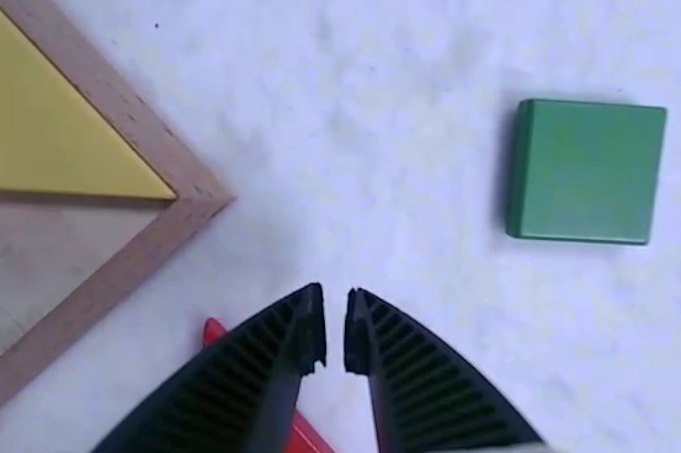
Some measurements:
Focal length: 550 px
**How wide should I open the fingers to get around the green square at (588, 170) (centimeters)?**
3.5 centimeters

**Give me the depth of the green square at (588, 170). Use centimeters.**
13.8 centimeters

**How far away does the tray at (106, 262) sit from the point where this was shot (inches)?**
5.6 inches

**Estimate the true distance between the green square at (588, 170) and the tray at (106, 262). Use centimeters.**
12.4 centimeters

